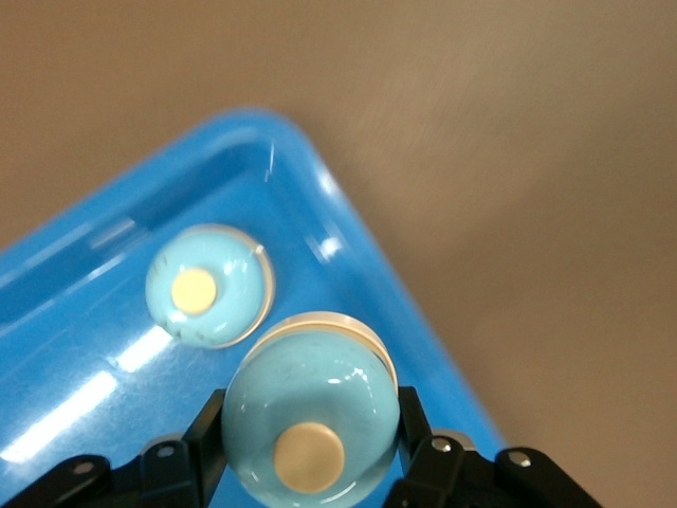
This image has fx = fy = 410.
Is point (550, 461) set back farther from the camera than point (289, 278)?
nope

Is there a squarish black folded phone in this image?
nope

